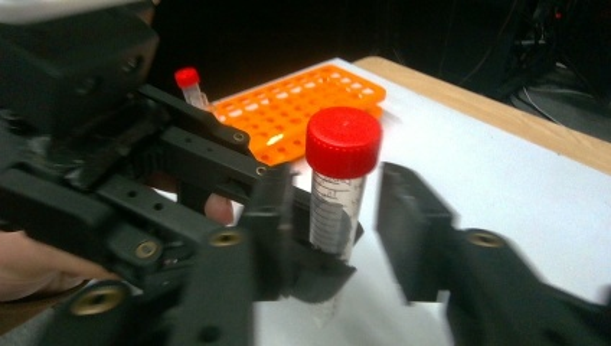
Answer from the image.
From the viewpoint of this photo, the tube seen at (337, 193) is 9.7 centimetres away.
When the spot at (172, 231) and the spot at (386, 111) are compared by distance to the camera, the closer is the spot at (172, 231).
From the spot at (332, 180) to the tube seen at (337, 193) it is 0.6 centimetres.
